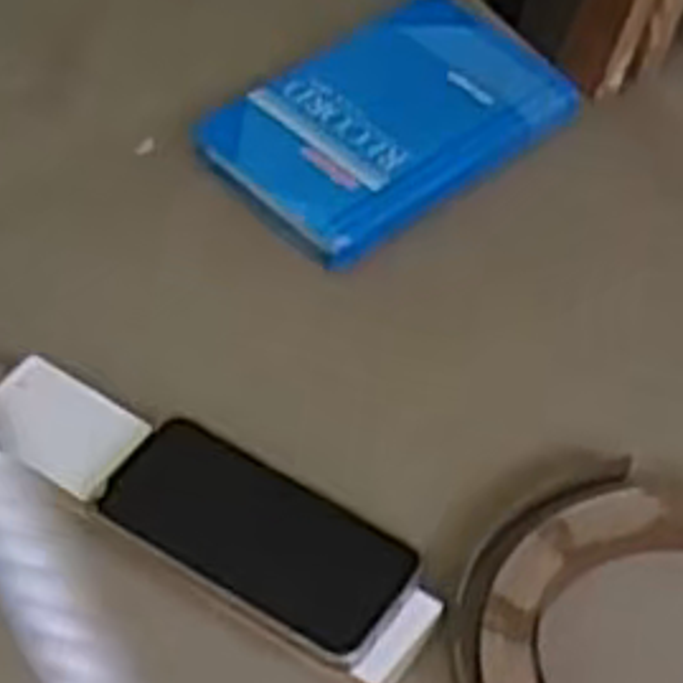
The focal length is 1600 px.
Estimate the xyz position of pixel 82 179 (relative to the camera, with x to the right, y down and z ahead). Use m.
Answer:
(-0.164, -0.102, 1.035)

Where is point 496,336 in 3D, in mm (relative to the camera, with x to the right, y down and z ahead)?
(92, -3, 945)

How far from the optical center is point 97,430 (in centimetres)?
85.1

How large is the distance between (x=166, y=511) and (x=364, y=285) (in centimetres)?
23.0

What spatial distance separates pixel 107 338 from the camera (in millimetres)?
920

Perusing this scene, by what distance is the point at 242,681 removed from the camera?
76.4 cm

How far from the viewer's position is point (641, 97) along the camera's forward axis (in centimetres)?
194.2

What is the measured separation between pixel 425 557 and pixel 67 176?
377 mm

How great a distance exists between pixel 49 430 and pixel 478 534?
230mm

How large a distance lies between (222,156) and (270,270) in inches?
3.30

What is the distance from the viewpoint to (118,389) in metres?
0.881

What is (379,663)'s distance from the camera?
778 mm

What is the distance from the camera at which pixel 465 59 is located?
1.042 m

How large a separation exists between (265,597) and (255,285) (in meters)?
0.245

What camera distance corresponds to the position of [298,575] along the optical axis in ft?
2.618

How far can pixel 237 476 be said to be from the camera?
33.24 inches

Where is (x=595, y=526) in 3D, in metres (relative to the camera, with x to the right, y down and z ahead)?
(0.133, 0.097, 0.830)

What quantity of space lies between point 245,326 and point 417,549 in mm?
197
